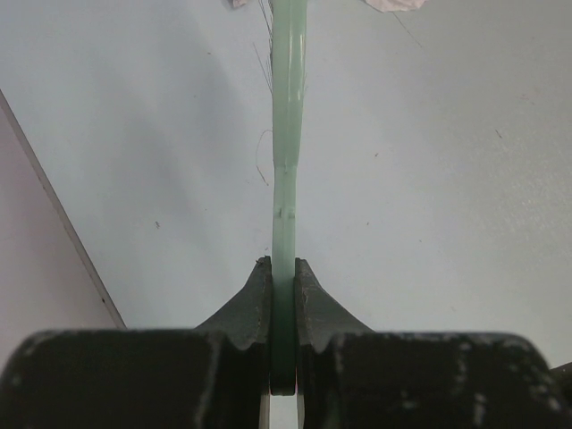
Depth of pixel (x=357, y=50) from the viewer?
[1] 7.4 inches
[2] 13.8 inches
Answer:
2
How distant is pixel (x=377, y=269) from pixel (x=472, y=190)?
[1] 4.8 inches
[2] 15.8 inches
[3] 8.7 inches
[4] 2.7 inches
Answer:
1
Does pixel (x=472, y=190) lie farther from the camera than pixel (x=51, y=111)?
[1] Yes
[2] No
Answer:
2
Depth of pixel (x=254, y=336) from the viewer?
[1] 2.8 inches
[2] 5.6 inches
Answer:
1
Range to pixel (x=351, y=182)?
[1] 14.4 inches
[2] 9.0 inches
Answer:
1
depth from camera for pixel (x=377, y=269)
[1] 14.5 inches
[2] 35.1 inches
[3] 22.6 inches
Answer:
1
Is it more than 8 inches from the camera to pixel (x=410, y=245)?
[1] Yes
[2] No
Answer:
1
